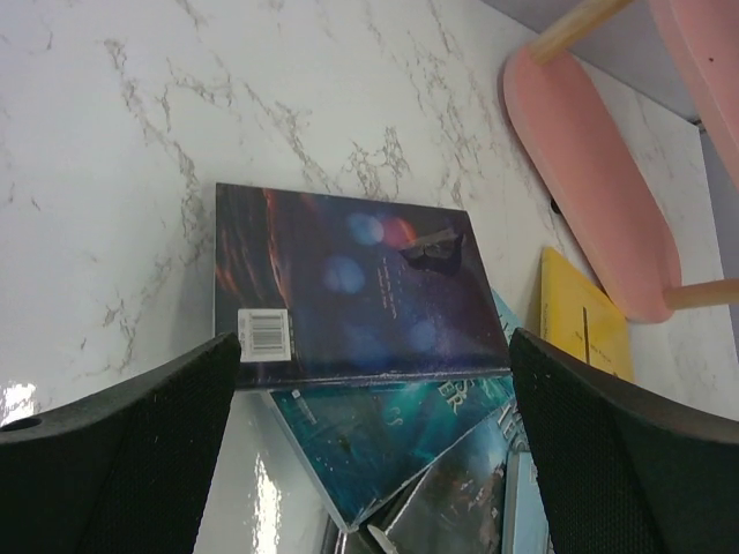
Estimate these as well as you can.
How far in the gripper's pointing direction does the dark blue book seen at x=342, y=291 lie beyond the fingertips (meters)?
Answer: around 0.116 m
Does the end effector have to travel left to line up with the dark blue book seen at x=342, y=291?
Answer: yes
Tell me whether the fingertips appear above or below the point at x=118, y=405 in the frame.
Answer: above
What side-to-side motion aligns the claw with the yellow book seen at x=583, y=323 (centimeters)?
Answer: 22.5 cm to the right
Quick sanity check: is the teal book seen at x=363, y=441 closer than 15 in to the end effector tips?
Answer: yes
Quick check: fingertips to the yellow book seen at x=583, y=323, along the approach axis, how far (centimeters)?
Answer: around 18.9 cm
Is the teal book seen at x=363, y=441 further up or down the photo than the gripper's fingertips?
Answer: down
